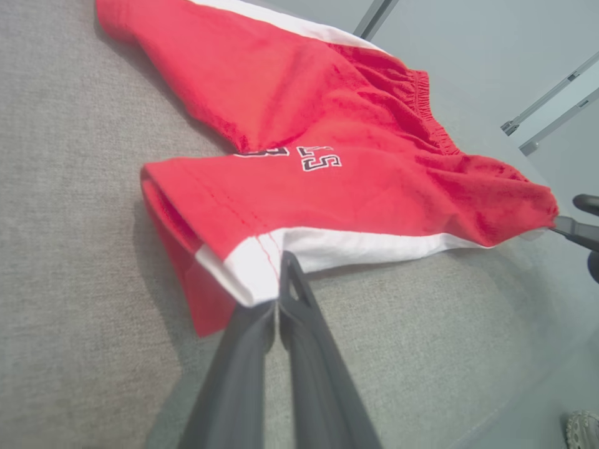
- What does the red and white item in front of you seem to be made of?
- Fabric
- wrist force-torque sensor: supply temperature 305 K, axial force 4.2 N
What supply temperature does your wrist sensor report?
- 305 K
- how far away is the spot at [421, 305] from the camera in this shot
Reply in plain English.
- It's 8.0 inches away.
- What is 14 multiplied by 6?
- 84
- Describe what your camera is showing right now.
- A red garment with white trim and an elastic waistband lies on a grey surface, with dark gripper jaws at the near edge and another gripper at the right.
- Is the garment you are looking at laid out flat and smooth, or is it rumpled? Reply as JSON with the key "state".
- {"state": "rumpled"}
